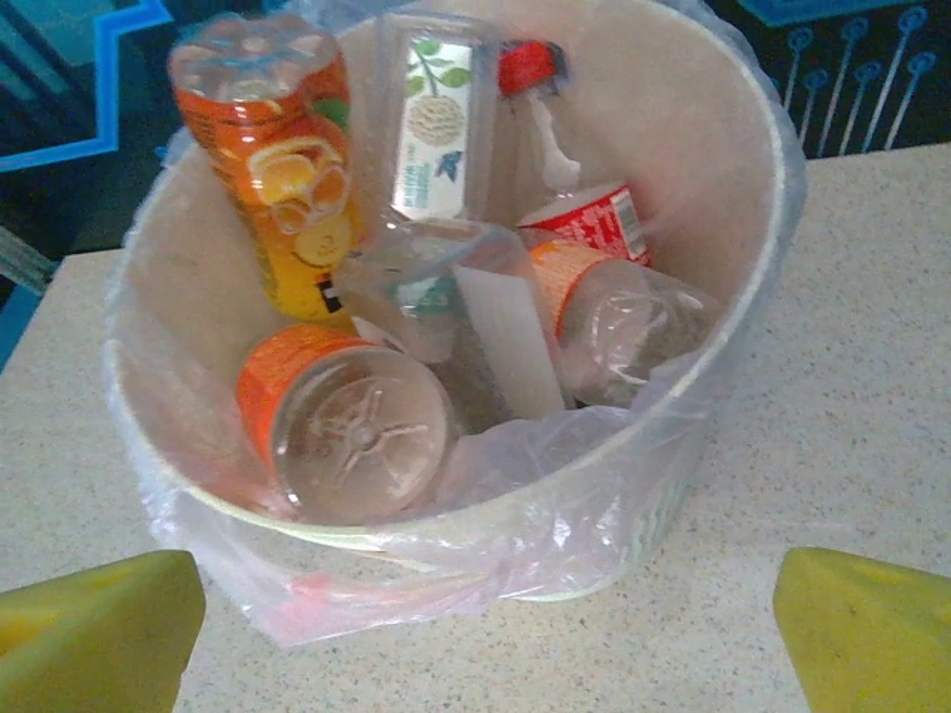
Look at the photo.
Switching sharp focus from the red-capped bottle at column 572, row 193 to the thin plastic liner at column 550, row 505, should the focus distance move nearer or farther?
Nearer.
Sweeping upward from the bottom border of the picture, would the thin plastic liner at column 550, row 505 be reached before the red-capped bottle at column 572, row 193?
Yes.
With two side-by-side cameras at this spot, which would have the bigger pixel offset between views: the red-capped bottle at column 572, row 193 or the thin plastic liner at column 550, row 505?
The thin plastic liner.
